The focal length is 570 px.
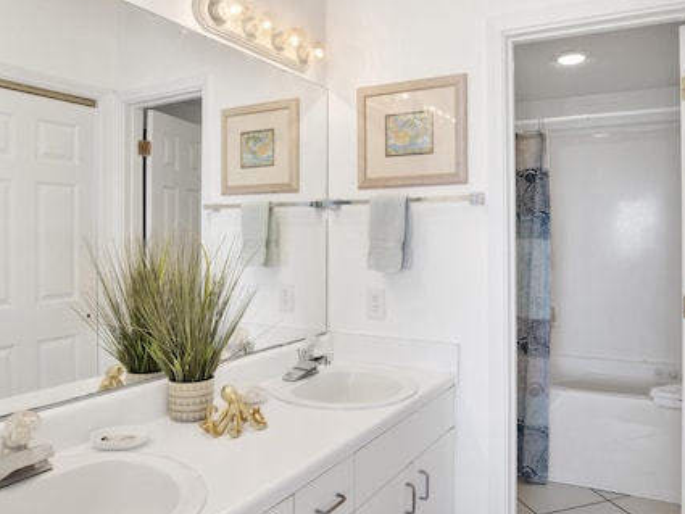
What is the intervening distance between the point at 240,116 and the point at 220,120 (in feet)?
0.40

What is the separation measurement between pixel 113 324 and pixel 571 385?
2936mm

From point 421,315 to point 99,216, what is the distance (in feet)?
3.89

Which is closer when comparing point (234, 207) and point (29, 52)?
point (29, 52)

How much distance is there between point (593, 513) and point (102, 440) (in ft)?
7.62

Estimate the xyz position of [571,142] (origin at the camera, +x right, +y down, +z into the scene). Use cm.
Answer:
(160, -80, 383)

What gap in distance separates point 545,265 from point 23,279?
2.67 metres

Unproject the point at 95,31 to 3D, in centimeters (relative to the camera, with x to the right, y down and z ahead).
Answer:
(-64, -59, 150)

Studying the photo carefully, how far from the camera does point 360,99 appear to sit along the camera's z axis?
7.45ft

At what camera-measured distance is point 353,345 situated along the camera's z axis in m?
2.32

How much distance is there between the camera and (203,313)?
1621 mm

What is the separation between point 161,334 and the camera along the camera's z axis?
1.61 m

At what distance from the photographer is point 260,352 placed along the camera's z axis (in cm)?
208

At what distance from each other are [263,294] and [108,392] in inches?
28.7

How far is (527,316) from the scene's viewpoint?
10.7ft

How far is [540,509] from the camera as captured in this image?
9.00 ft

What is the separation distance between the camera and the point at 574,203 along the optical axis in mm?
3847

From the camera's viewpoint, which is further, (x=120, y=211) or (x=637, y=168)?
(x=637, y=168)

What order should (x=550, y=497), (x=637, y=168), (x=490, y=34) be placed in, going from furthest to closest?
1. (x=637, y=168)
2. (x=550, y=497)
3. (x=490, y=34)

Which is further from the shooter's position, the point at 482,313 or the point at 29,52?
the point at 482,313

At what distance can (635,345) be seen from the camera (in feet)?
12.2

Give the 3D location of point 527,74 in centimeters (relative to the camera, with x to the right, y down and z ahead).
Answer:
(106, -104, 313)

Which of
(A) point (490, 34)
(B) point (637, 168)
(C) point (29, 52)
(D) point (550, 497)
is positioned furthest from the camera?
(B) point (637, 168)
